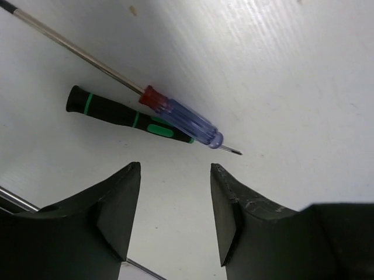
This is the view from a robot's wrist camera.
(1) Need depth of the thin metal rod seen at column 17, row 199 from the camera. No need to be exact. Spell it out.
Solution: twenty-four centimetres
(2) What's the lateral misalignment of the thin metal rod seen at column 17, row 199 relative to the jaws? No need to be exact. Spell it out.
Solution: left by seventeen centimetres
